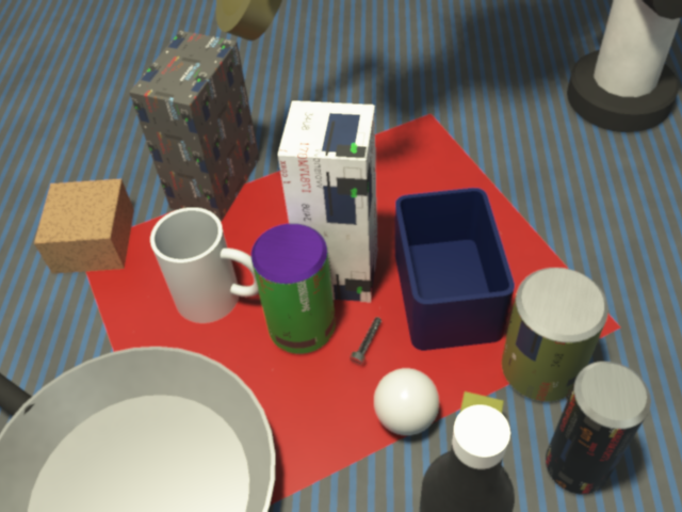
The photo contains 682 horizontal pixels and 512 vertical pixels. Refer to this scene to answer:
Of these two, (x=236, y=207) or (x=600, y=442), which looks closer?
(x=600, y=442)

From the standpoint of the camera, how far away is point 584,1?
1040mm

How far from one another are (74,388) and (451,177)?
45.7cm

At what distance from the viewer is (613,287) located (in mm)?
731

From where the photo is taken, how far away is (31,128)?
92.8 cm

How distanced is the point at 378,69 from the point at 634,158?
0.343 m

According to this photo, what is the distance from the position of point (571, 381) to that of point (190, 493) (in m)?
0.340

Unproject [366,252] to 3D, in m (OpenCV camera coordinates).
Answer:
(0.023, -0.003, 0.671)

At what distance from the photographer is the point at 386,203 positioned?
0.817m

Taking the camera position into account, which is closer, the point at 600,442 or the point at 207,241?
the point at 600,442

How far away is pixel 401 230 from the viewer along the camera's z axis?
2.260ft

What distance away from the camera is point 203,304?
706 mm

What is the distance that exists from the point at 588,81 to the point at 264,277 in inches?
19.83

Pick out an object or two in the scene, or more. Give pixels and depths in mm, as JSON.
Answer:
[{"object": "can", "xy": [552, 333], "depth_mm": 575}, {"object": "box", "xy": [198, 122], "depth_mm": 707}, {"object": "mug", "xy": [203, 275], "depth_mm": 674}]

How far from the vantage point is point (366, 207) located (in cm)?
62.3

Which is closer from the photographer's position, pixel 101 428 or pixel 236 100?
pixel 101 428

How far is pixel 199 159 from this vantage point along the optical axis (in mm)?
740

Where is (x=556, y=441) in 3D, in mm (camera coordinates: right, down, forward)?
(171, 147, 576)
